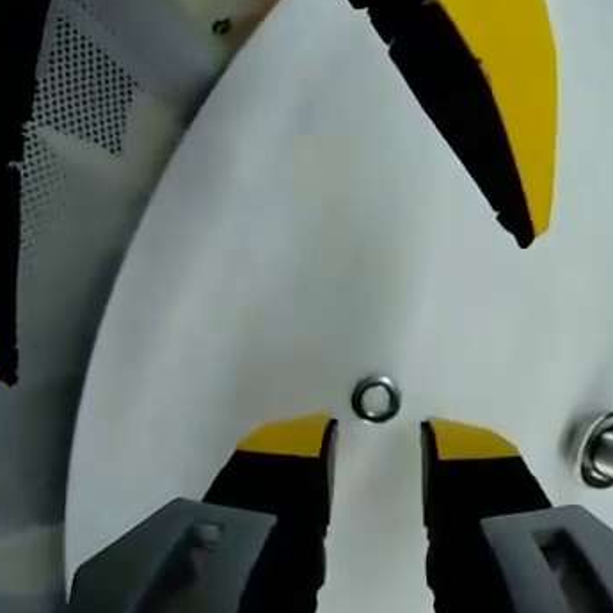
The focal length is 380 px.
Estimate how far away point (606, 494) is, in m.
0.127
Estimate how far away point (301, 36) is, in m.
0.186
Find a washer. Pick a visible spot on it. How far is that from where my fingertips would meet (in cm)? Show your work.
Where the fingertips would meet: at (373, 430), depth ≈ 12.5 cm
Washer: at (375, 397), depth ≈ 14.2 cm
Forward = object depth - fingertip depth = 14.2 - 12.5 = 1.7 cm
Right of the fingertips ≈ 0.1 cm
Down from the fingertips ≈ -0.7 cm
Total distance = √(forward² + right² + down²) = √(1.7² + 0.1² + (-0.7)²) = 1.8 cm
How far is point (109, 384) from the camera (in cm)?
14.1
